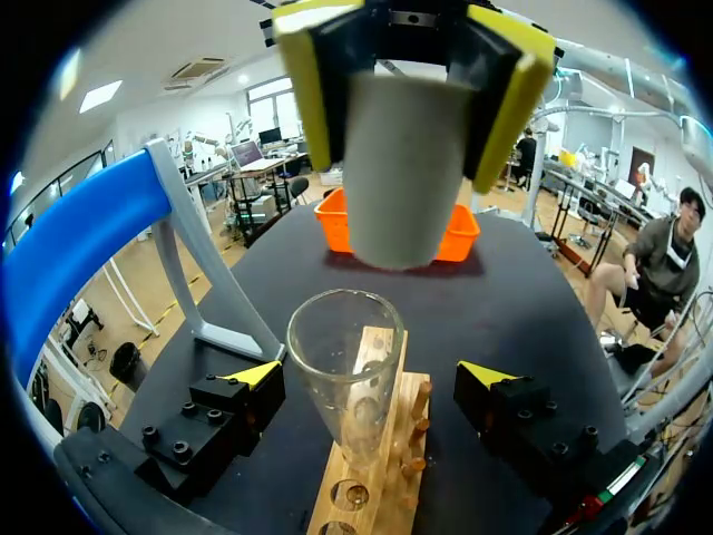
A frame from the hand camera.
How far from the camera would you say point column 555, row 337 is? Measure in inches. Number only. 10.2
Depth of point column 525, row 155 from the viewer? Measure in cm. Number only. 298.5
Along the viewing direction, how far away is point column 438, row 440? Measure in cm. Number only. 18.3
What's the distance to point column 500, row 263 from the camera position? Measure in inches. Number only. 16.1
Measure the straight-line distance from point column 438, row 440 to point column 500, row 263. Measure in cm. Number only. 34.9
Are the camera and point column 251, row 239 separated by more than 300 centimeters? nope
